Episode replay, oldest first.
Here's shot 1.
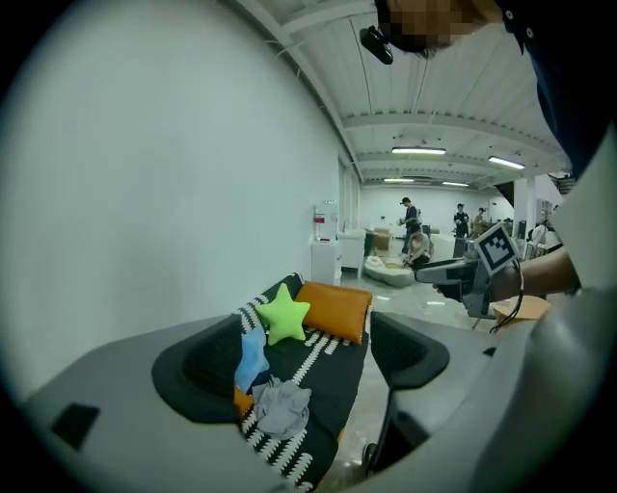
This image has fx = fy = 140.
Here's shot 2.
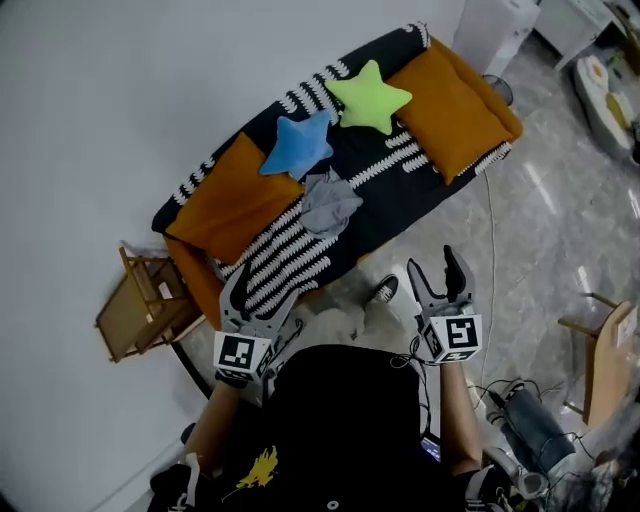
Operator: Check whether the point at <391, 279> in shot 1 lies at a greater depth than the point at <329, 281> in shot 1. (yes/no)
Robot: Yes.
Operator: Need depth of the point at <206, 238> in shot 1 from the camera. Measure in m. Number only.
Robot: 0.609
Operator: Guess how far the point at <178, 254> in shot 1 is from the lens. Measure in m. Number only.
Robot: 0.492
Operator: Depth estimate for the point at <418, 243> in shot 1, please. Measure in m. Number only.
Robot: 2.422
